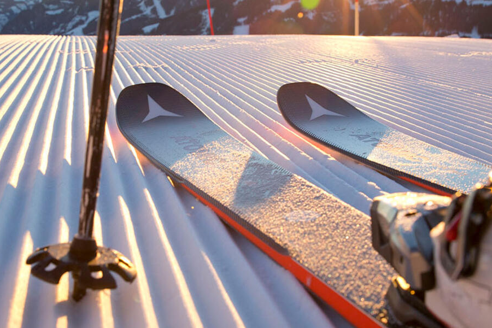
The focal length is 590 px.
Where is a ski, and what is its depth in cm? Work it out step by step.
Position in the image: (376, 141)
Edge pixels: (277, 97), (473, 185)
Apparent size = √((473 − 277)² + (185 − 97)²) = 215 px
Real size ≈ 30.0 cm
Distance = focal length × real size / apparent size = 590 × 30.0 / 215 = 82.3 cm
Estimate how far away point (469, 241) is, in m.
0.365
